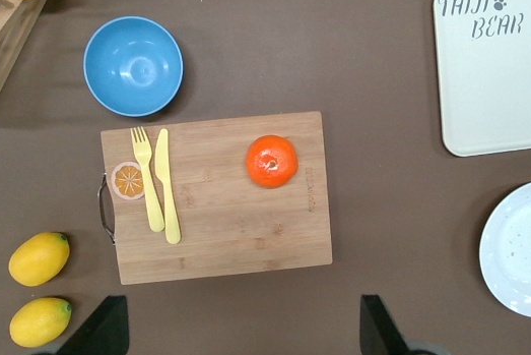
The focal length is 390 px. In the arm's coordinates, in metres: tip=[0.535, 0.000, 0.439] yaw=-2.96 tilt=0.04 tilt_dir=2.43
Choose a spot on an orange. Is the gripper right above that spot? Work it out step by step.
Orange: at (272, 160)
Where the gripper would land: (255, 166)
Gap right in the picture ≈ 0.024 m
Gap up in the picture ≈ 0.010 m
Picture right, in the arm's axes = (cos(yaw), sin(yaw)) = (cos(-2.96), sin(-2.96)) = (-0.984, -0.181)
Picture up, in the arm's axes = (-sin(yaw), cos(yaw)) = (0.181, -0.984)
Move = gap right × picture right + gap up × picture up = 0.024 × (-0.984, -0.181) + 0.010 × (0.181, -0.984) = (-0.022, -0.014) m
Goal = tip + move = (0.535, 0.000) + (-0.022, -0.014) = (0.513, -0.014) m
Length of the move = √((-0.022)² + (-0.014)²) = 0.026 m
Lined up (within 0.02 m)? 0.026 ≥ 0.02, so no
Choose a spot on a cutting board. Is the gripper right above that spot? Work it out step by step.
Cutting board: at (241, 227)
Where the gripper would land: (255, 166)
Gap right in the picture ≈ -0.025 m
Gap up in the picture ≈ -0.100 m
Picture right, in the arm's axes = (cos(yaw), sin(yaw)) = (cos(-2.96), sin(-2.96)) = (-0.984, -0.181)
Picture up, in the arm's axes = (-sin(yaw), cos(yaw)) = (0.181, -0.984)
Move = gap right × picture right + gap up × picture up = -0.025 × (-0.984, -0.181) + (-0.100) × (0.181, -0.984) = (0.006, 0.103) m
Goal = tip + move = (0.535, 0.000) + (0.006, 0.103) = (0.541, 0.103) m
Length of the move = √(0.006² + 0.103²) = 0.103 m
Lined up (within 0.02 m)? 0.103 ≥ 0.02, so no
